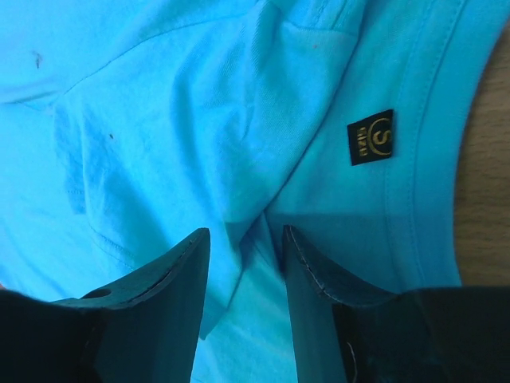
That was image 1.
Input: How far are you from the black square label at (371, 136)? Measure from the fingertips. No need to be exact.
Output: about 3 inches
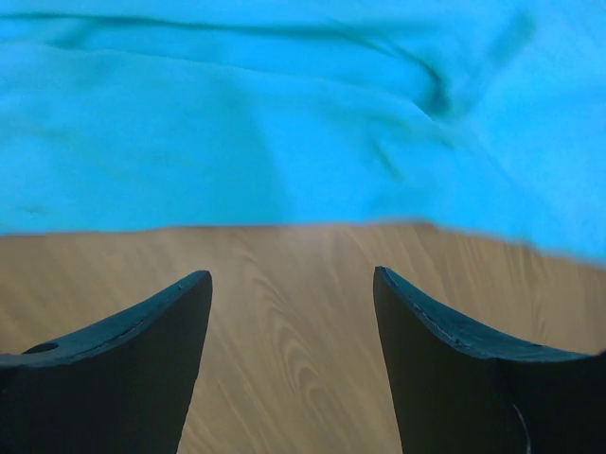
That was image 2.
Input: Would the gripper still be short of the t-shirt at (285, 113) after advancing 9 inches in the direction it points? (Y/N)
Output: N
